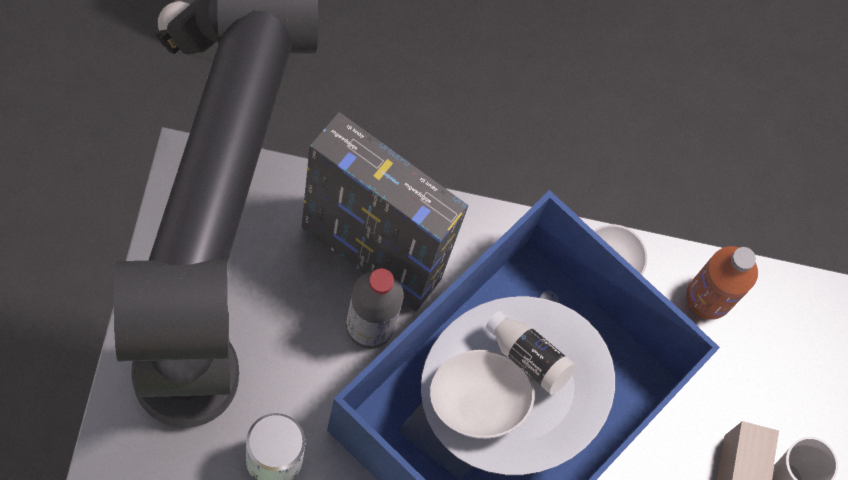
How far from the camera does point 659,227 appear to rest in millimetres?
3200

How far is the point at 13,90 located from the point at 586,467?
159.3 centimetres

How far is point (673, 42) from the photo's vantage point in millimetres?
3352

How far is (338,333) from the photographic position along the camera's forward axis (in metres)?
2.138

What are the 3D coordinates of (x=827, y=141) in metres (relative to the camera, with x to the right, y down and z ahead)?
(0.850, -0.207, 3.310)

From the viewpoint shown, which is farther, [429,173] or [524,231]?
[429,173]

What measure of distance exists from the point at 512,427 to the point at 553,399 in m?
0.077

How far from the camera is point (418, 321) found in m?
1.978

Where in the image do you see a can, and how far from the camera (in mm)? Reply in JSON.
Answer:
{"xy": [275, 448], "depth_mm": 1963}

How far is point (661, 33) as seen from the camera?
3357 millimetres

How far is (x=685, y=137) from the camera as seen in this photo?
3.277 metres

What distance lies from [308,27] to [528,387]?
54.1 cm

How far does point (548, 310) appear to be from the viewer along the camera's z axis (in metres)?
2.066

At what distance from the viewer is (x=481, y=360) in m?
2.038

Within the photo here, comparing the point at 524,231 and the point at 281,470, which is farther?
the point at 524,231

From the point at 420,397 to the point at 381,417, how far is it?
0.196 ft

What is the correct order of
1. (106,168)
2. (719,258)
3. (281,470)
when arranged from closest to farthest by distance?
(281,470) < (719,258) < (106,168)

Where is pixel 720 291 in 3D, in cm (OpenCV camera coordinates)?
(39.7, 6.9, 210.3)
